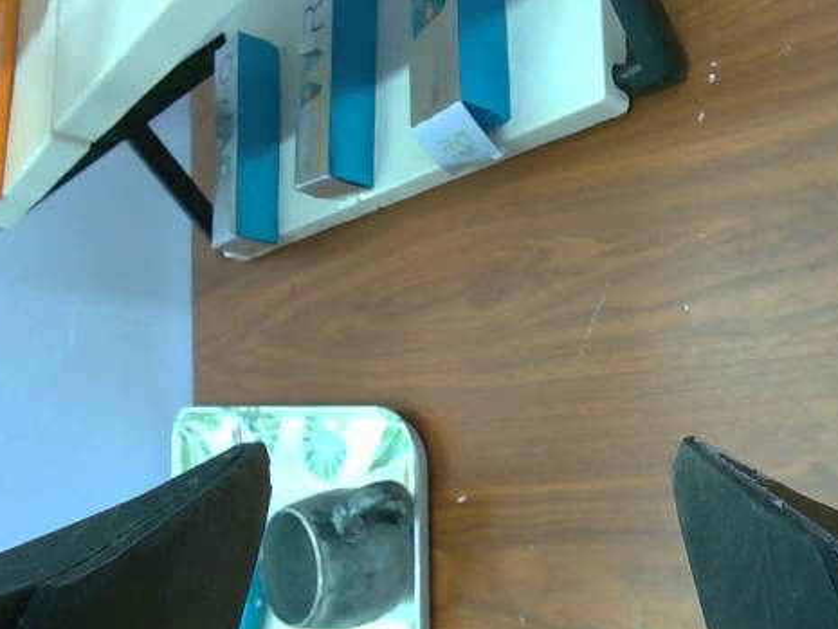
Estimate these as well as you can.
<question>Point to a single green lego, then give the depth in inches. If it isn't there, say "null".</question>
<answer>null</answer>
<question>you're the gripper. is the dark metal cup at pixel (336, 554) less than 8 in from your fingertips? If it isn't there, say "null".</question>
<answer>No</answer>
